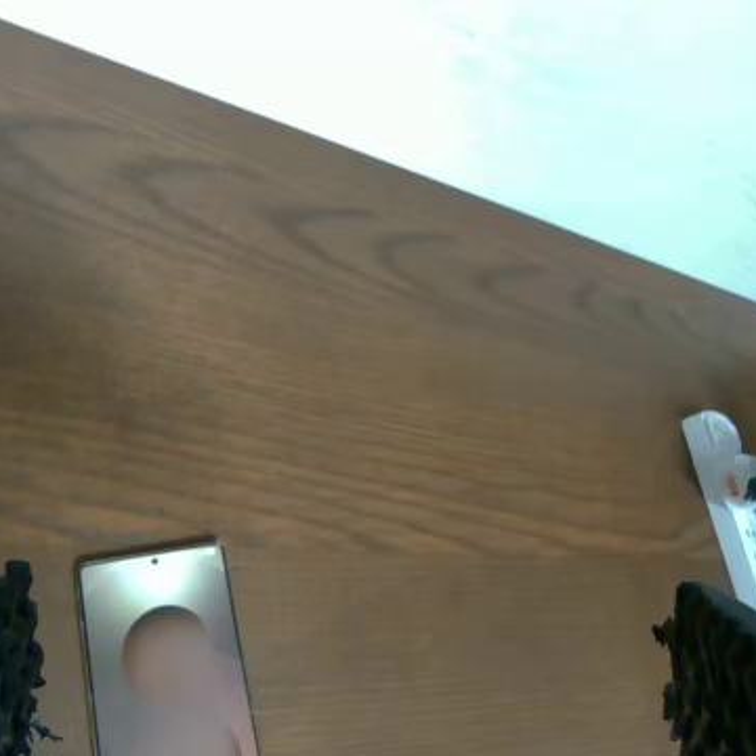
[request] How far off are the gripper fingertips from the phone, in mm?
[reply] 291 millimeters
